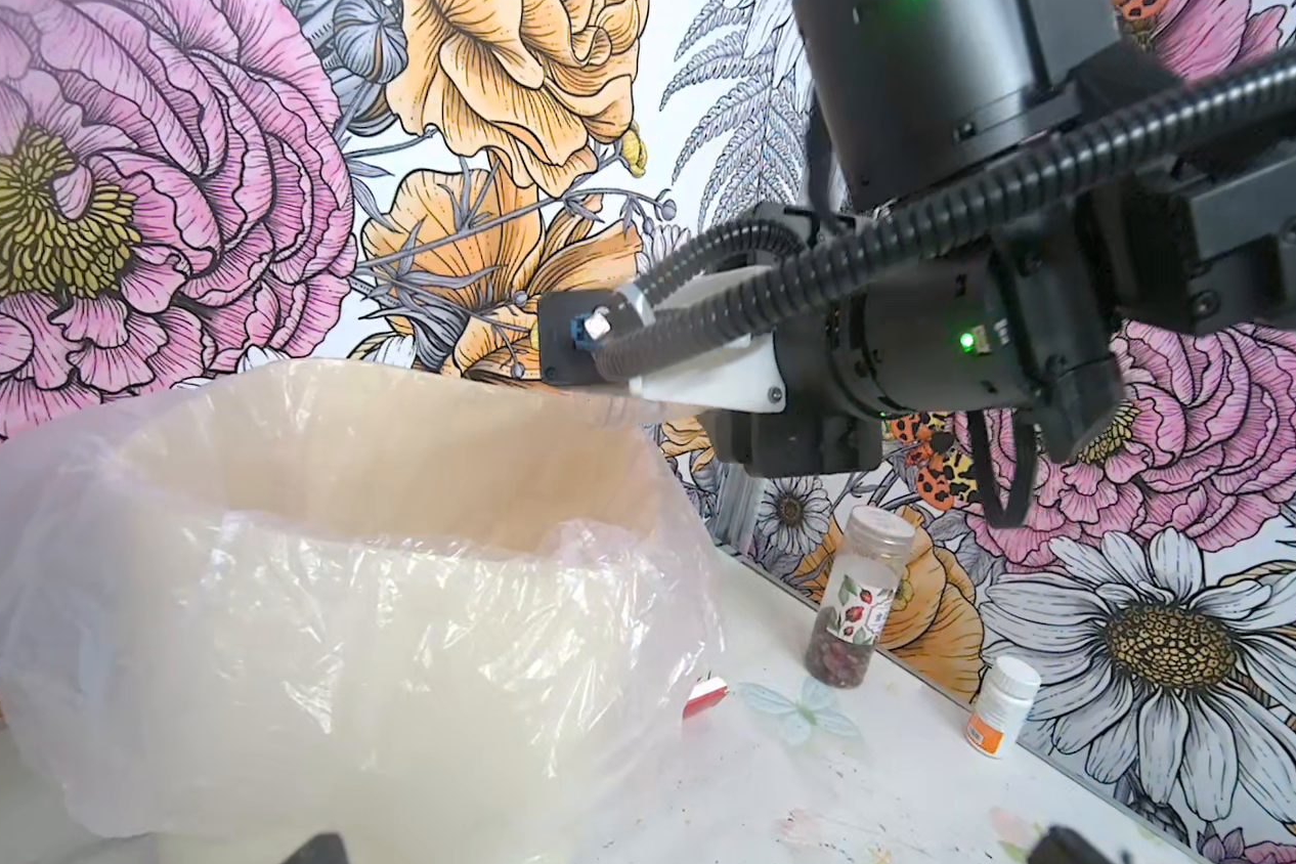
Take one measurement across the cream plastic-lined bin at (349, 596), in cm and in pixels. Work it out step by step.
Real size ≈ 24.3 cm
Edges: (33, 762), (701, 639)
Size in the image = √((701 − 33)² + (762 − 639)²) = 679 px
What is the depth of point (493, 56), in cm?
54.9
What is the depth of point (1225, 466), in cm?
62.7
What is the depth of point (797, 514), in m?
0.953
